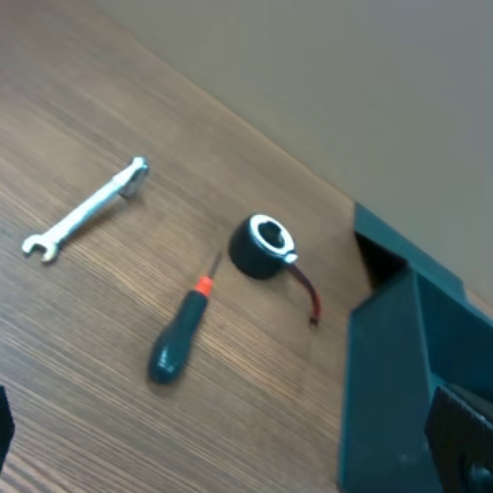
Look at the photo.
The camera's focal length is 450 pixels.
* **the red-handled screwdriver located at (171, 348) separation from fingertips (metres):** 0.183
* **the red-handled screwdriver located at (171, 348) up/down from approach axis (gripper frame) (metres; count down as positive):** 0.104
